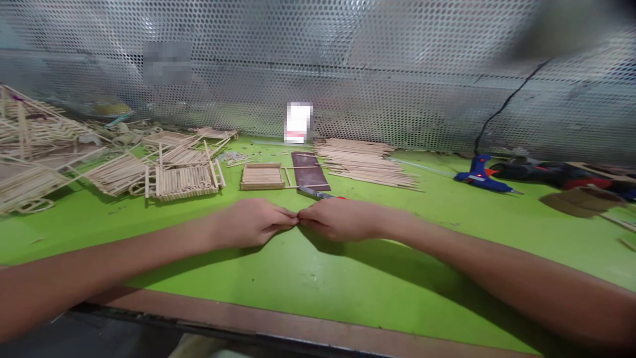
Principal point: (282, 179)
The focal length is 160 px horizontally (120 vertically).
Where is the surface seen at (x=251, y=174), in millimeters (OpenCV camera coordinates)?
(-75, -15, 380)

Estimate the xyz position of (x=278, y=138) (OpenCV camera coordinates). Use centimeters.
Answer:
(-1.4, -21.0, 61.1)

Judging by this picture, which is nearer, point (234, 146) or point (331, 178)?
point (331, 178)

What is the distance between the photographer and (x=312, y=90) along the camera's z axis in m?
0.462

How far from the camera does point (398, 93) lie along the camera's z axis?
1.420ft

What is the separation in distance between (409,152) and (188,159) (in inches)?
29.37

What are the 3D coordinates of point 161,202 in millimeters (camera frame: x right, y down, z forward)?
(-223, 57, 290)

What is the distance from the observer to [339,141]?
1.795 feet

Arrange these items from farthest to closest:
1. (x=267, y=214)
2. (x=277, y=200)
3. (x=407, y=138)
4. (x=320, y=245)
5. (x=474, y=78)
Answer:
(x=407, y=138)
(x=474, y=78)
(x=277, y=200)
(x=320, y=245)
(x=267, y=214)

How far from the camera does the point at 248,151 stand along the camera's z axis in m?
0.498

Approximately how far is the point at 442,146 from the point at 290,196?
0.650 m

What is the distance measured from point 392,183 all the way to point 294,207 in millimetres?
272

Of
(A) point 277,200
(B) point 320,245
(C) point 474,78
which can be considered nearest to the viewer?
(B) point 320,245

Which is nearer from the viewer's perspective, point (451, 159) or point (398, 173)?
point (398, 173)

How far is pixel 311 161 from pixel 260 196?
0.735 ft

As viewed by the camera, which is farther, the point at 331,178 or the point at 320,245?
the point at 331,178

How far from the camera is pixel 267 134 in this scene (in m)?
0.607

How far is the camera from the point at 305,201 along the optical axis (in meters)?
0.324

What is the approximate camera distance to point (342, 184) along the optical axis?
38.1cm

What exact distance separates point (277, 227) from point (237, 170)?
23.8 cm

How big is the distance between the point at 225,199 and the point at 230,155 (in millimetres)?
204

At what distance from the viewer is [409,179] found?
1.349ft

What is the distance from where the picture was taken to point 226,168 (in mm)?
414
